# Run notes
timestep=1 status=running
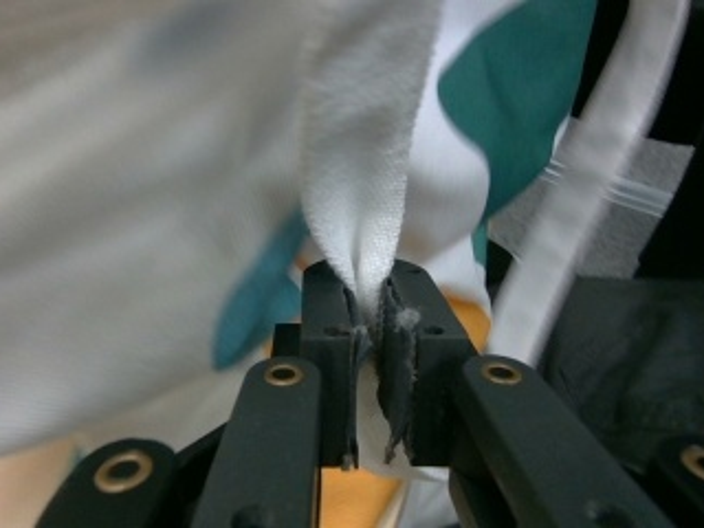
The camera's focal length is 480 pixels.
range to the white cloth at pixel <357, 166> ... 10 centimetres.
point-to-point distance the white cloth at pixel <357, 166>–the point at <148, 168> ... 9 centimetres.
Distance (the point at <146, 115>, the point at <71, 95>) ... 2 centimetres.
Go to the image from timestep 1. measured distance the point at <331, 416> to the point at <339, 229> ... 4 centimetres.
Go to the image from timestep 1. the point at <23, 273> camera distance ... 15 centimetres.
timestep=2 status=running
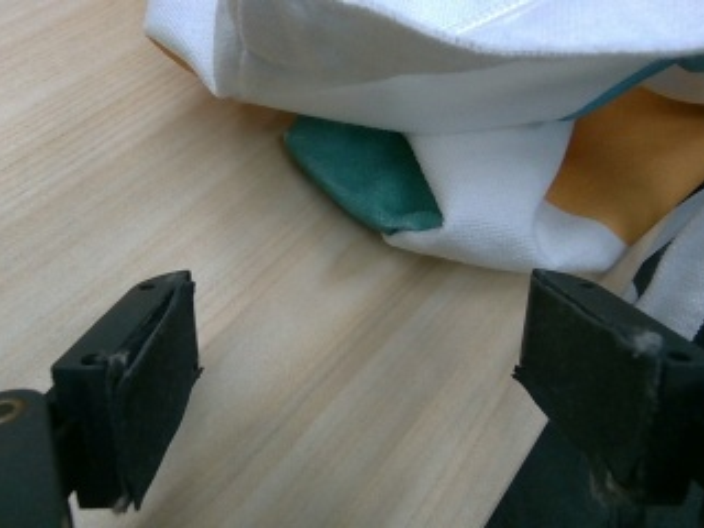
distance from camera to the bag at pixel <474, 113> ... 11 centimetres.
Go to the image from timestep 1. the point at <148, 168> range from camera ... 16 centimetres.
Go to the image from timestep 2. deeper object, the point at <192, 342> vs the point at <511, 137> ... The point at <511, 137>.
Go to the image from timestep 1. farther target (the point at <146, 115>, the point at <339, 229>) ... The point at <146, 115>.
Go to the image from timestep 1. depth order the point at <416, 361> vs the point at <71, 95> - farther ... The point at <71, 95>.
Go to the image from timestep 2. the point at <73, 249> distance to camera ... 12 centimetres.
